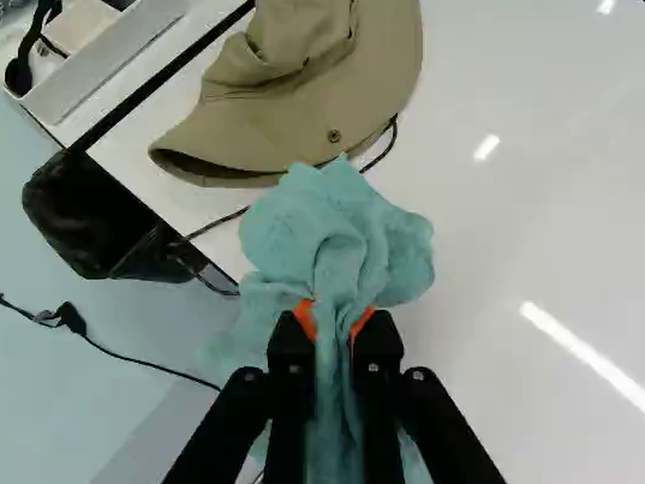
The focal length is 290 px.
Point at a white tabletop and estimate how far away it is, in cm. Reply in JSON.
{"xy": [514, 169], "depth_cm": 28.1}
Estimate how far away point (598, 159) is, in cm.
28.4
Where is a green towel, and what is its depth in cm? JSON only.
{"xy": [339, 237], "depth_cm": 14.9}
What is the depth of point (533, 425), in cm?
22.3
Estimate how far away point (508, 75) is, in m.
0.310
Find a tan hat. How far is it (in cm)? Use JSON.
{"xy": [297, 109], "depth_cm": 26.7}
